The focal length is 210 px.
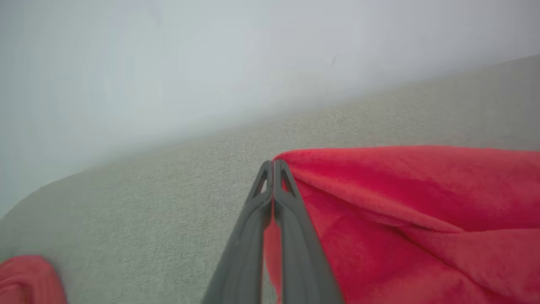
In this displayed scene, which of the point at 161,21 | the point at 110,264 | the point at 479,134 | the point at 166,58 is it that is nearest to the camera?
the point at 110,264

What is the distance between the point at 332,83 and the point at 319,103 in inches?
1.87

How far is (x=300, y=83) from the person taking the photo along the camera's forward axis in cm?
41.1

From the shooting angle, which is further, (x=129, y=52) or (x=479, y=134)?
(x=129, y=52)

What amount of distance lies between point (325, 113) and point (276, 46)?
0.164 metres

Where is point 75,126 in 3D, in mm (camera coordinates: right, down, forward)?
(-391, -70, 391)

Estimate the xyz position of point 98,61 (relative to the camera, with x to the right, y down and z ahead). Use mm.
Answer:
(-280, -161, 317)

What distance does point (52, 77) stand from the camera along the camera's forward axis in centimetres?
31.9

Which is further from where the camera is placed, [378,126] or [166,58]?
[166,58]

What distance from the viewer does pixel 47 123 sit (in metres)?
0.375

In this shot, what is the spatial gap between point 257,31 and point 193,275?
0.346 meters

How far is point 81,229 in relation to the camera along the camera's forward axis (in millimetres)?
208

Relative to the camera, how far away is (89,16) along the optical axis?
0.893ft

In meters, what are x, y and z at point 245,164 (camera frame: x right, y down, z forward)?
(-0.030, 0.003, 0.235)

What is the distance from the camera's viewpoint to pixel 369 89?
0.450 meters

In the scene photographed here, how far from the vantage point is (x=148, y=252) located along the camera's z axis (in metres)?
0.182

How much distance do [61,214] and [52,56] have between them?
0.839 ft

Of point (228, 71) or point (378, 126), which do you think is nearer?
point (378, 126)

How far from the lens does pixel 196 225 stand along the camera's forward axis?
19.3 centimetres

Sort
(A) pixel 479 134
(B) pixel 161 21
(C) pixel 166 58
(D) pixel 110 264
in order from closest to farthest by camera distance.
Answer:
1. (D) pixel 110 264
2. (A) pixel 479 134
3. (B) pixel 161 21
4. (C) pixel 166 58

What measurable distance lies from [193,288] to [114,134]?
0.407 metres

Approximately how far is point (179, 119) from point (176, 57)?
5.01 inches

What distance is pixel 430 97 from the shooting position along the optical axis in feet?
0.893
